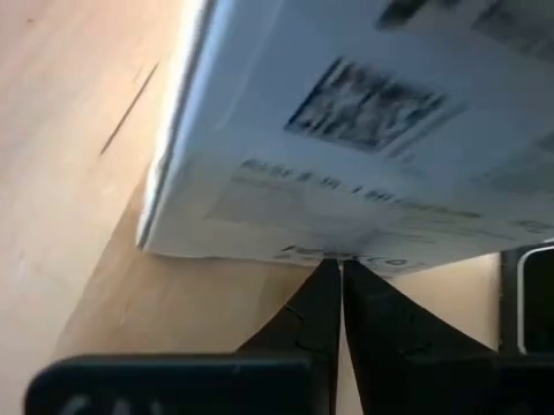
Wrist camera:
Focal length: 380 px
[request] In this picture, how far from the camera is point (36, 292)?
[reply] The camera is 3.6 inches from point (36, 292).
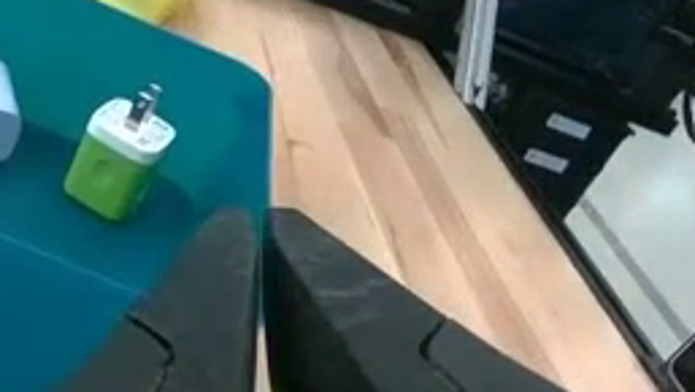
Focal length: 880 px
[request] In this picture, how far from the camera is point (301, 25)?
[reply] The camera is 25.5 inches from point (301, 25).
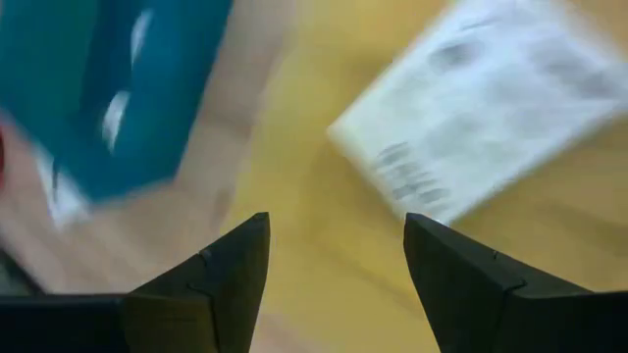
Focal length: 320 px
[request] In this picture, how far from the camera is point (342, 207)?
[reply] The camera is 8.6 inches from point (342, 207).
